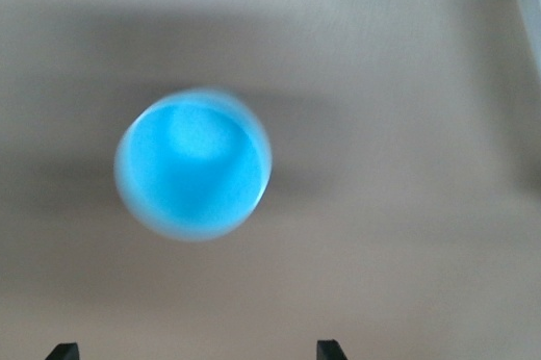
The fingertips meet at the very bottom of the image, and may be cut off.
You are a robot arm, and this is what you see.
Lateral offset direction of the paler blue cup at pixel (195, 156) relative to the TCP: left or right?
left
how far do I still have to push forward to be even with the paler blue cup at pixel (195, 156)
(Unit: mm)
131
